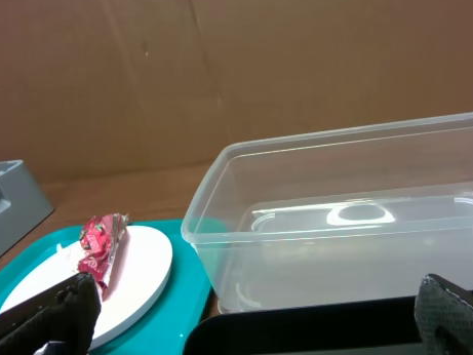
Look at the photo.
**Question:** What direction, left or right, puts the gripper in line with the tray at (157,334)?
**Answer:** Left

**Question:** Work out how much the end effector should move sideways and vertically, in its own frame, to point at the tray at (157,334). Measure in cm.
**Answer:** Left: 9.3 cm, then down: 20.0 cm

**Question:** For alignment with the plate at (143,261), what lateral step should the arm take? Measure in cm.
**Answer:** Left: 13.6 cm

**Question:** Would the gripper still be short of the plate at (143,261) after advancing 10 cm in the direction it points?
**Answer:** Yes

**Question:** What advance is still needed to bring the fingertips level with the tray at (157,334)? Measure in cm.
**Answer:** Approx. 14.6 cm

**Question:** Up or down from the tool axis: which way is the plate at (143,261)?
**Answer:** Down

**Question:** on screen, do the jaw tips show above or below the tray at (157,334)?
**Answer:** Above

